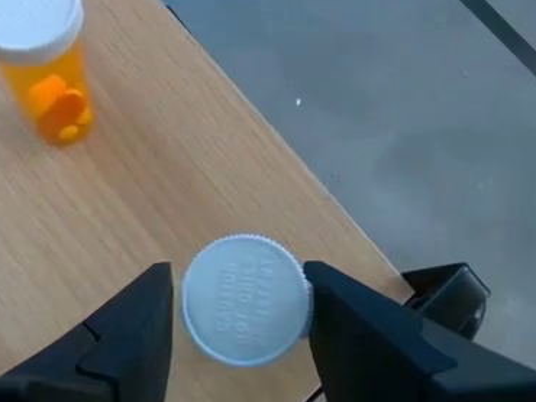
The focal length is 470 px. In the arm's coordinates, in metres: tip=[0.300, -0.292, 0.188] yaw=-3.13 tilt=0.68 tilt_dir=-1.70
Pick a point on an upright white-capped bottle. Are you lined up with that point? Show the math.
Upright white-capped bottle: pixel (245, 300)
Where the gripper would land if it went straight down: (245, 280)
Gap right in the picture ≈ -0.003 m
Gap up in the picture ≈ -0.006 m
Picture right, in the arm's axes = (cos(yaw), sin(yaw)) = (cos(-3.13), sin(-3.13)) = (-1.000, -0.012)
Picture up, in the arm's axes = (-sin(yaw), cos(yaw)) = (0.012, -1.000)
Move = gap right × picture right + gap up × picture up = -0.003 × (-1.000, -0.012) + (-0.006) × (0.012, -1.000) = (0.003, 0.006) m
Target = tip + move = (0.300, -0.292) + (0.003, 0.006) = (0.303, -0.286) m
Distance to move = √(0.003² + 0.006²) = 0.007 m
Lined up (within 0.02 m)? 0.007 < 0.02, so yes
